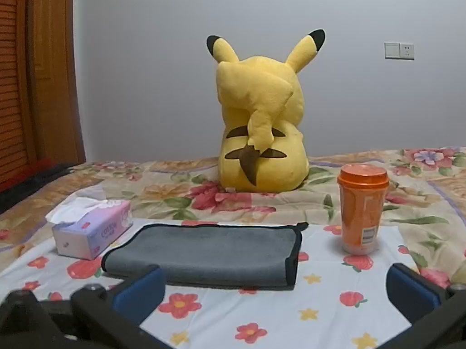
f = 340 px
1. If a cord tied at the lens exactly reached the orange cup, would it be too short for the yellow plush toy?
Yes.
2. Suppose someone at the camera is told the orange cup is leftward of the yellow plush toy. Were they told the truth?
No.
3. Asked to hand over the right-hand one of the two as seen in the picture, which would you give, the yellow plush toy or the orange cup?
The orange cup.
